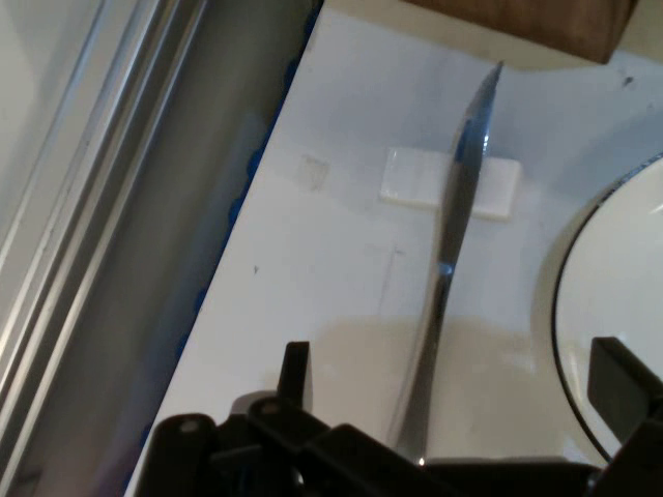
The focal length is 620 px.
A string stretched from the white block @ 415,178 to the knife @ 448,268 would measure 54 mm.
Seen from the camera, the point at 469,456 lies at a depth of 338 mm.
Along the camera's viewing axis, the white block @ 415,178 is 352 mm out.
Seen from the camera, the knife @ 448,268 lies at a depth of 353 mm.
